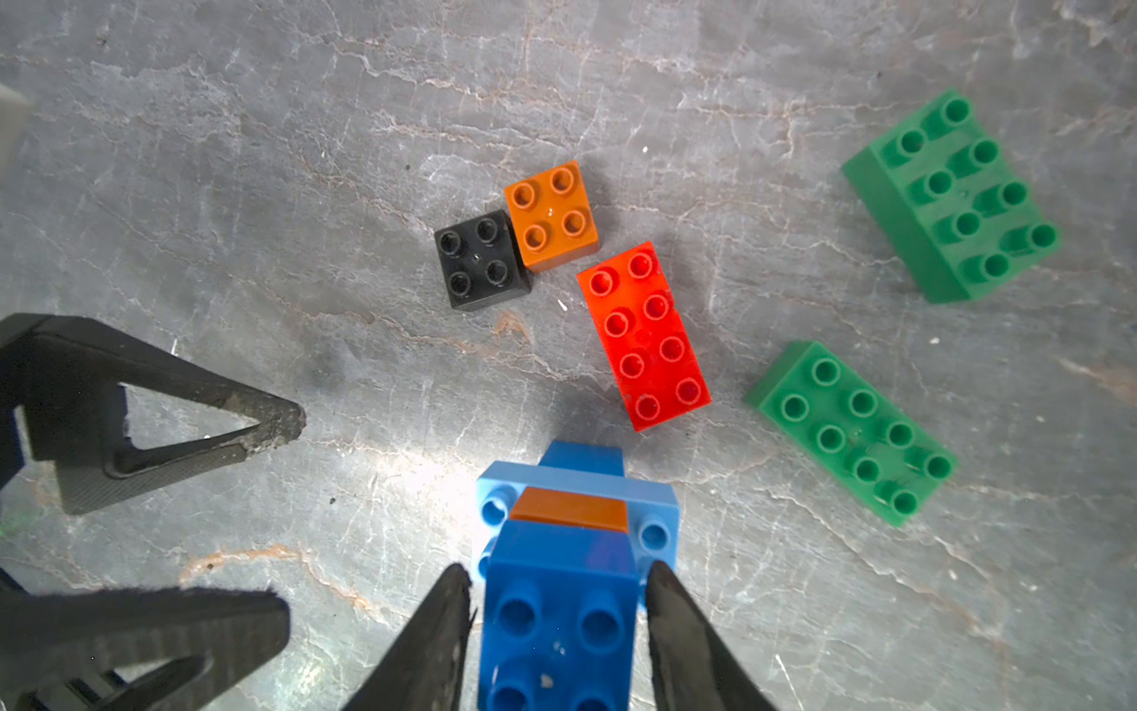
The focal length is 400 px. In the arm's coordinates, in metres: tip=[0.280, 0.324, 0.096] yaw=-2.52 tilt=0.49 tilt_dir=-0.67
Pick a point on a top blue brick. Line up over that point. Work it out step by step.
Top blue brick: at (560, 617)
Spot straight below the gripper: (559, 581)
Offset right in the image ≈ 0.002 m
Offset up in the image ≈ 0.001 m
Image right, in the arm's axes = (cos(yaw), sin(yaw)) = (cos(-2.52), sin(-2.52)) = (-0.813, -0.582)
Image up, in the arm's axes = (-sin(yaw), cos(yaw)) = (0.582, -0.813)
Move = offset right × image right + offset up × image up = 0.002 × (-0.813, -0.582) + 0.001 × (0.582, -0.813) = (-0.001, -0.002) m
Goal = tip + move = (0.280, 0.324) + (-0.001, -0.002) = (0.279, 0.322) m
Distance to move = √((-0.001)² + (-0.002)²) = 0.002 m
Lined up before moving (within 0.02 m)? 0.002 < 0.02, so yes
